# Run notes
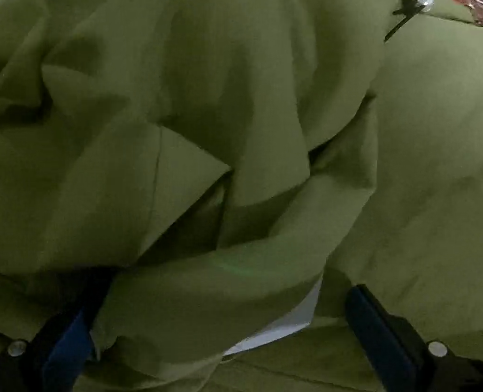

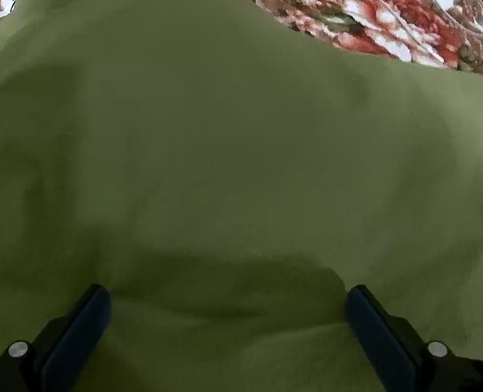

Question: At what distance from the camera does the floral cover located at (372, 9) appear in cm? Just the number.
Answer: 30.2

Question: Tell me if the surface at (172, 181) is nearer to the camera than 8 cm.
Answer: no

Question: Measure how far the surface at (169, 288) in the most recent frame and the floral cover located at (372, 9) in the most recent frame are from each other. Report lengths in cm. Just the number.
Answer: 40.5

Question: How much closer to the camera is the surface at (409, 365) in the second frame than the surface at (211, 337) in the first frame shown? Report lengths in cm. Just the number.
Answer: 2.4

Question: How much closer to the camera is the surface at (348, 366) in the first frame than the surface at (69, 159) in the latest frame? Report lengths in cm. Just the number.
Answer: 2.9

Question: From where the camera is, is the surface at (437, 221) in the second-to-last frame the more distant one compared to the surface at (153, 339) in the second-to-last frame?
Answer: yes

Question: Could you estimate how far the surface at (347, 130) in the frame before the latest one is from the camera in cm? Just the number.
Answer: 12.2

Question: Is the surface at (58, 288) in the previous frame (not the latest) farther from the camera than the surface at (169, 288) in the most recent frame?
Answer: no

